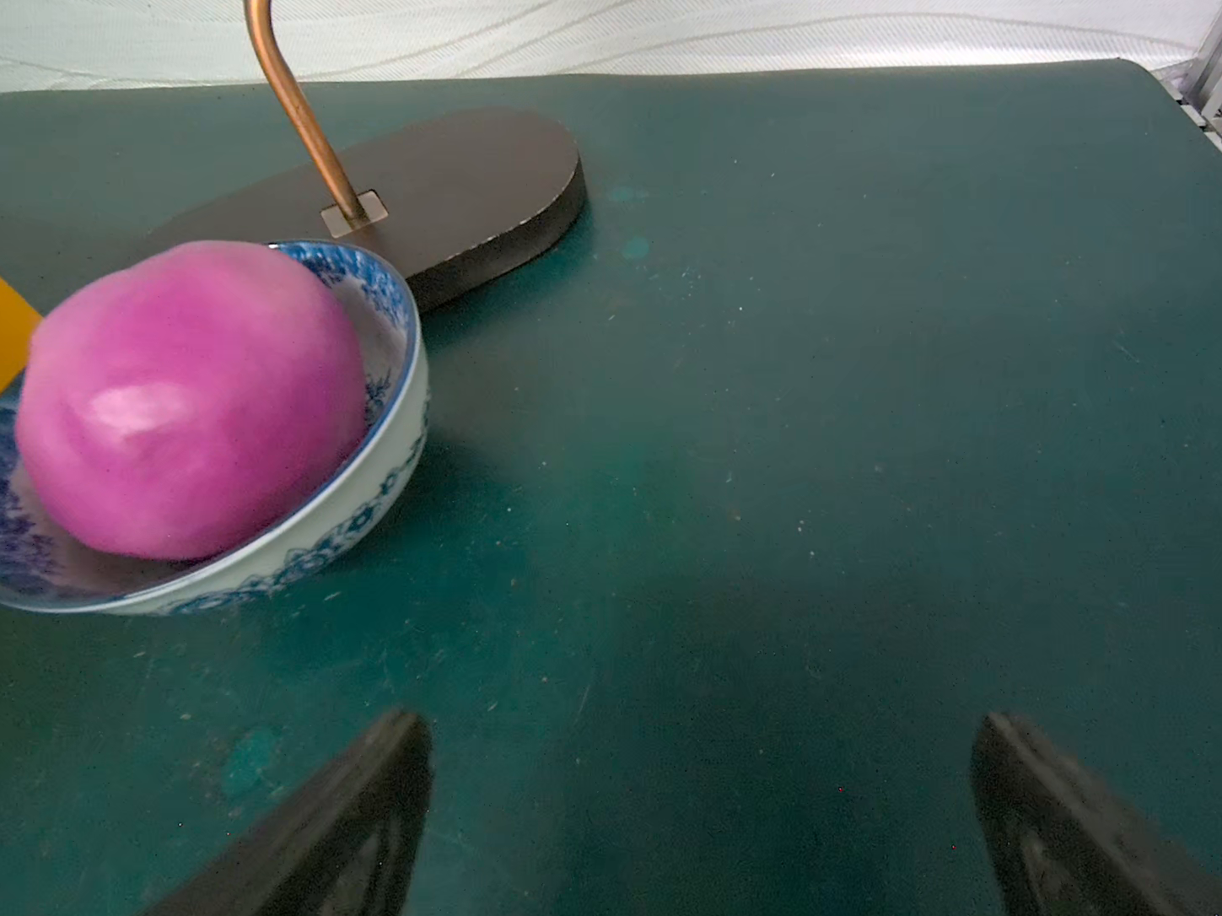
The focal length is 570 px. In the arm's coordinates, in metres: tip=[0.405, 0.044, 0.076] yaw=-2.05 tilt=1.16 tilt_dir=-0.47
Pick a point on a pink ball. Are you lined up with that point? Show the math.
Pink ball: at (192, 390)
Where the gripper would land if it went straight down: (697, 811)
Gap right in the picture ≈ -0.121 m
Gap up in the picture ≈ 0.072 m
Picture right, in the arm's axes = (cos(yaw), sin(yaw)) = (cos(-2.05), sin(-2.05)) = (-0.461, -0.887)
Picture up, in the arm's axes = (-sin(yaw), cos(yaw)) = (0.887, -0.461)
Move = gap right × picture right + gap up × picture up = -0.121 × (-0.461, -0.887) + 0.072 × (0.887, -0.461) = (0.120, 0.074) m
Goal = tip + move = (0.405, 0.044) + (0.120, 0.074) = (0.525, 0.118) m
Length of the move = √(0.120² + 0.074²) = 0.141 m
Lined up (within 0.02 m)? 0.141 ≥ 0.02, so no
